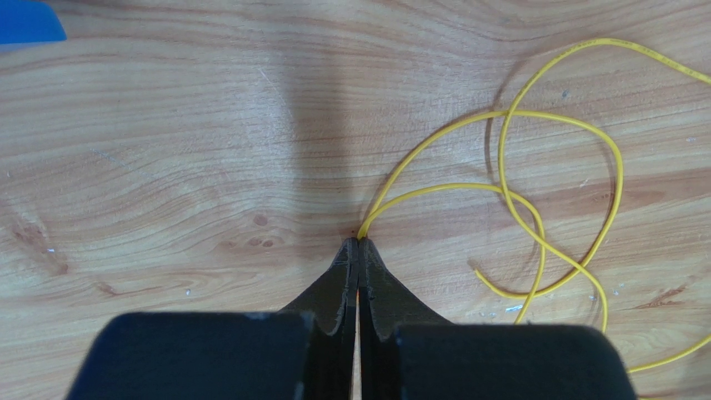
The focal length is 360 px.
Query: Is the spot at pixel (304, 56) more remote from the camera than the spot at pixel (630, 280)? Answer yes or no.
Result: no
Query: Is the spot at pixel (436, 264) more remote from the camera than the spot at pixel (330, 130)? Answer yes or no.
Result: yes
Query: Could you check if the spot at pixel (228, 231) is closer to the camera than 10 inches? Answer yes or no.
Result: yes
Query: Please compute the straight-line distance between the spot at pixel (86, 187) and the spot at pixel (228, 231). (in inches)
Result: 2.1 inches
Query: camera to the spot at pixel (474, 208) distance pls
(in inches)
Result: 5.8 inches
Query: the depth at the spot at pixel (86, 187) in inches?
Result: 5.3 inches
